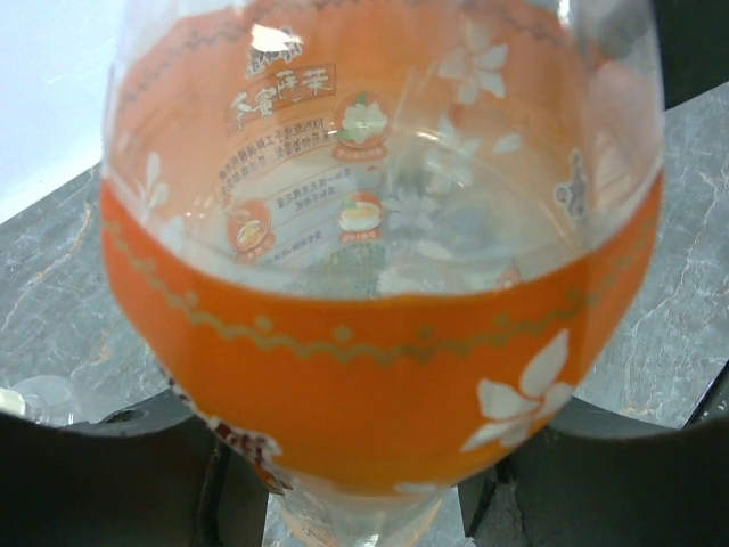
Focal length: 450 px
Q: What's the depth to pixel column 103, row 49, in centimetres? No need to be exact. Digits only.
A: 56
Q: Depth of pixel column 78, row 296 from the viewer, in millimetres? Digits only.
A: 493
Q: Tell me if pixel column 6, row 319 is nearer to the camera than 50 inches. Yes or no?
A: Yes.
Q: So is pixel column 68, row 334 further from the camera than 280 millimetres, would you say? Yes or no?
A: Yes.
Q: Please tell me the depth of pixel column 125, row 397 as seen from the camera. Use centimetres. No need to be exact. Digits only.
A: 43
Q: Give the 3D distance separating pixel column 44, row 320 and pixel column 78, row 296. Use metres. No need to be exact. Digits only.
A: 0.04
